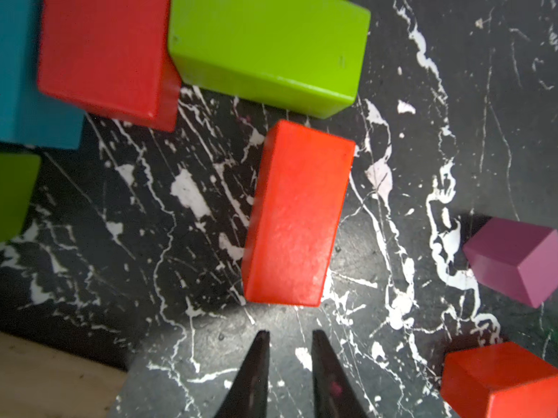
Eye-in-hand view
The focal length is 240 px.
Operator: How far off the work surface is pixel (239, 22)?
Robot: About 2.9 centimeters.
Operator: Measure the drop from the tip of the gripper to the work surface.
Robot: About 2.3 centimeters.
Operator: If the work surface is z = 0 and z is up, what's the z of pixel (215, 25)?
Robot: About 2.9 centimeters.
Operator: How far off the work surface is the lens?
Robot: About 10.6 centimeters.
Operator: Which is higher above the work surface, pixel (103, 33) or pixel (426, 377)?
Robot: Pixel (103, 33).
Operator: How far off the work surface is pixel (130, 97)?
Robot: About 2.8 centimeters.
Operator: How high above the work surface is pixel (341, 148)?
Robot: About 3.0 centimeters.
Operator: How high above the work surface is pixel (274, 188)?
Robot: About 2.9 centimeters.
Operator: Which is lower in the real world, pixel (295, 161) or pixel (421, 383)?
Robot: Pixel (421, 383).
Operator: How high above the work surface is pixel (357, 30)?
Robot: About 2.7 centimeters.
